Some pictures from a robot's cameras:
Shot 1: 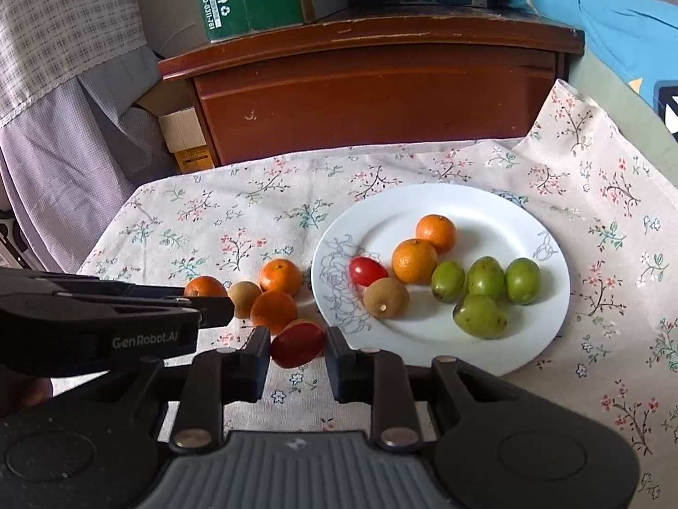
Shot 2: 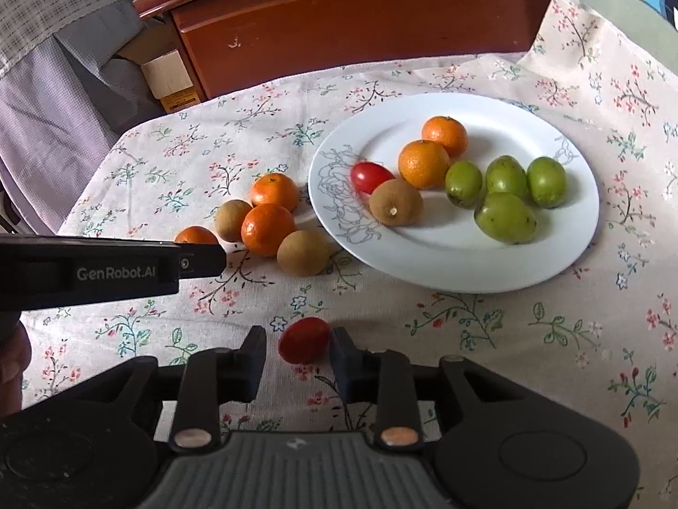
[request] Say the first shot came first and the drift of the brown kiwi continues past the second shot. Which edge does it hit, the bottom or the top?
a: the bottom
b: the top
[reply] b: the top
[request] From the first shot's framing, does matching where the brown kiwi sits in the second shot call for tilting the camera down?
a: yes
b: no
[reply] a: yes
